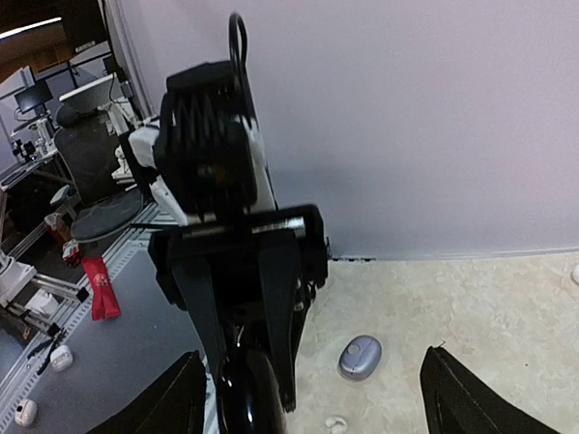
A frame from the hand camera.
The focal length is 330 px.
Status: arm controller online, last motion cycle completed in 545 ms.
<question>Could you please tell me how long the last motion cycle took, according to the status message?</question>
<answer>The last motion cycle took 545 ms.</answer>
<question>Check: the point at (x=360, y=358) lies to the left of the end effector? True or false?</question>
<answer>False.</answer>
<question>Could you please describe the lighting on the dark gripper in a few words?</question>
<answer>Dim, with little visible detail</answer>
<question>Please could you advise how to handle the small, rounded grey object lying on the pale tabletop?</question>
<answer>Grip it gently around its sides, as its rounded shape could slip or roll.</answer>
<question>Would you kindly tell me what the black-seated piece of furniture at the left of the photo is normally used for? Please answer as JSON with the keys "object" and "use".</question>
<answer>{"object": "chair", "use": "sitting on"}</answer>
